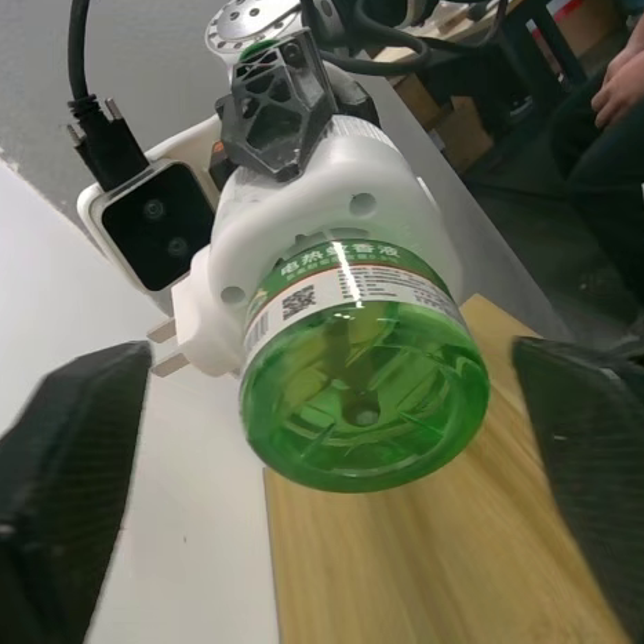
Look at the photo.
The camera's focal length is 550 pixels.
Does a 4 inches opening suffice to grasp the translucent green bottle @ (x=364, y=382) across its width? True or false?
true

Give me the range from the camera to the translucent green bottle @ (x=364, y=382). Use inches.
4.0 inches

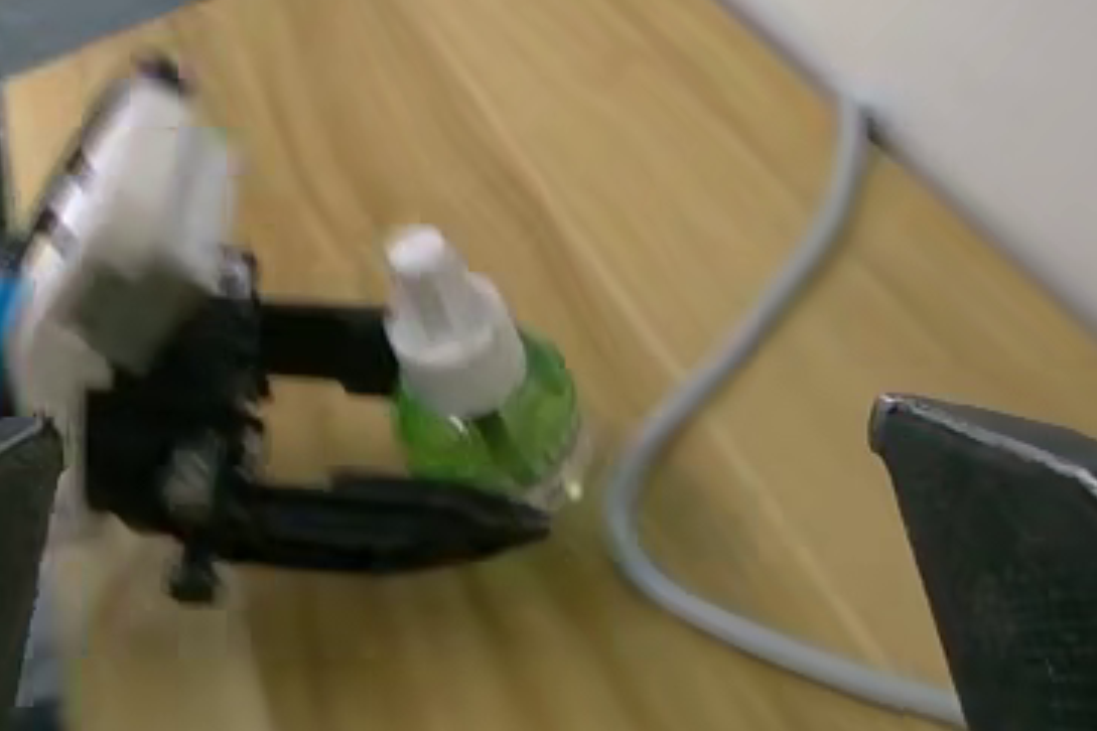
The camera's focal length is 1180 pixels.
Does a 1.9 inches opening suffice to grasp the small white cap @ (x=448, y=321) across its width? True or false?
true

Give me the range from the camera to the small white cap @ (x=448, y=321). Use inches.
11.8 inches

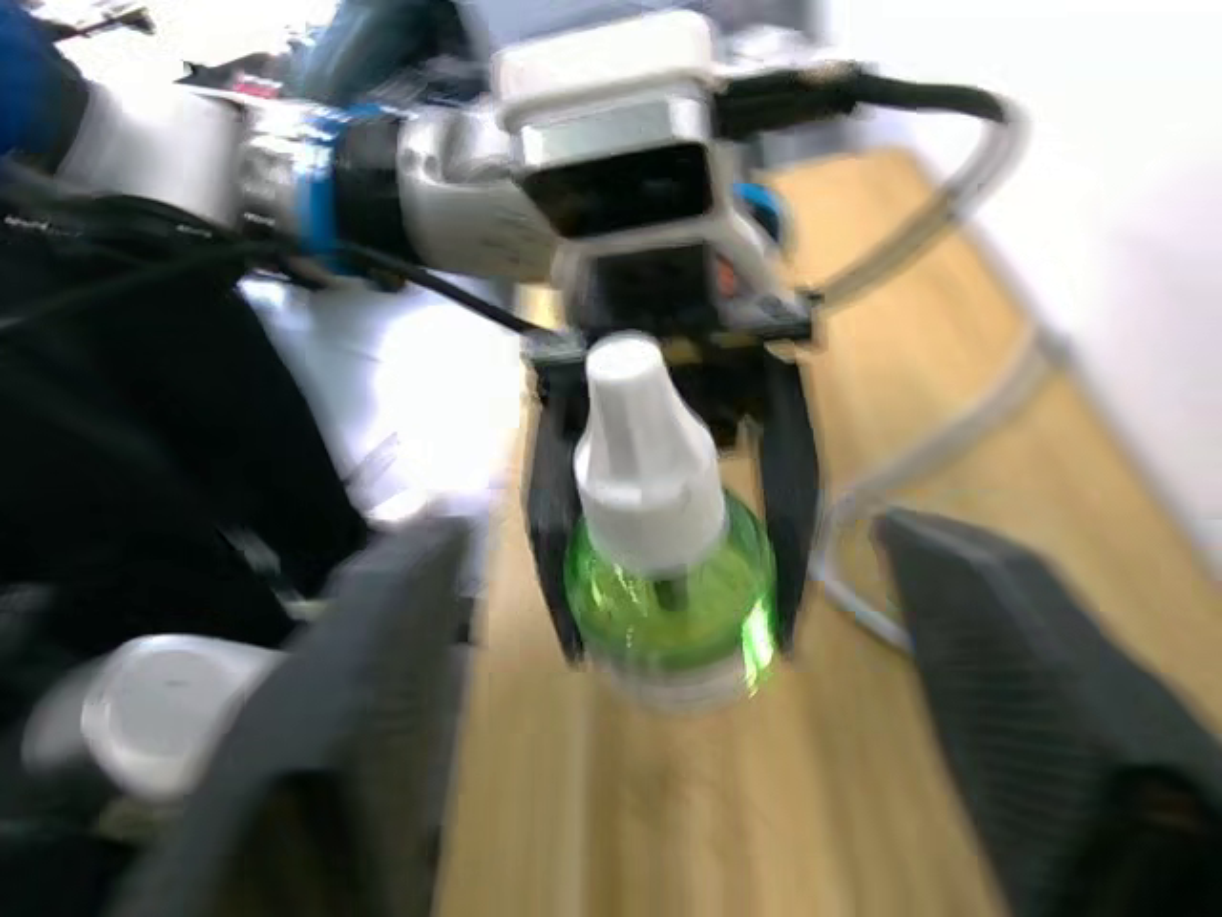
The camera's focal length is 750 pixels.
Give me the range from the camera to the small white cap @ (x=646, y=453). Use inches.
4.4 inches

